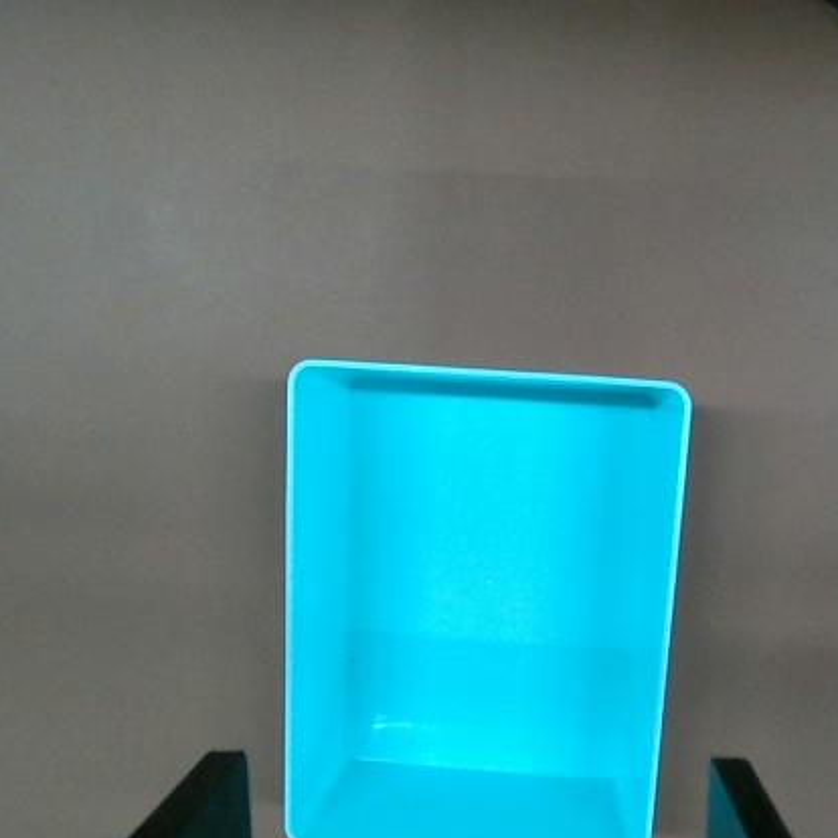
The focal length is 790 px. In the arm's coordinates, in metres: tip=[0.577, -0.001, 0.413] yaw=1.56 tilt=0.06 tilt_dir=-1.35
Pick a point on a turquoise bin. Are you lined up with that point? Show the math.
Turquoise bin: at (484, 517)
Where the gripper would land: (547, 498)
Offset right in the picture ≈ -0.046 m
Offset up in the picture ≈ -0.013 m
Picture right, in the arm's axes = (cos(yaw), sin(yaw)) = (cos(1.56), sin(1.56)) = (0.011, 1.000)
Picture up, in the arm's axes = (-sin(yaw), cos(yaw)) = (-1.000, 0.011)
Move = offset right * picture right + offset up * picture up = -0.046 * (0.011, 1.000) + (-0.013) * (-1.000, 0.011) = (0.012, -0.046) m
New position = tip + move = (0.577, -0.001) + (0.012, -0.046) = (0.589, -0.047) m
Distance to move = sqrt(0.012^2 + (-0.046)^2) = 0.048 m
Lined up (within 0.02 m)? 0.048 >= 0.02, so no
